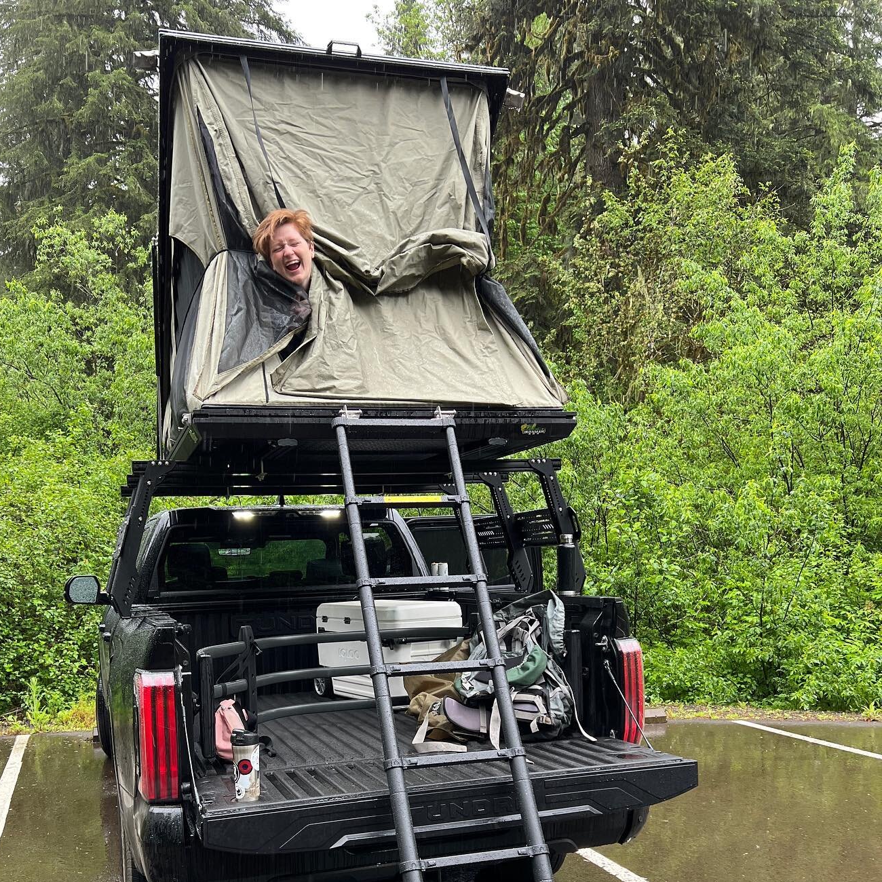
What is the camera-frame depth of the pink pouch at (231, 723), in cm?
367.4
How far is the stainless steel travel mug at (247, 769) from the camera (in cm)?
324.6
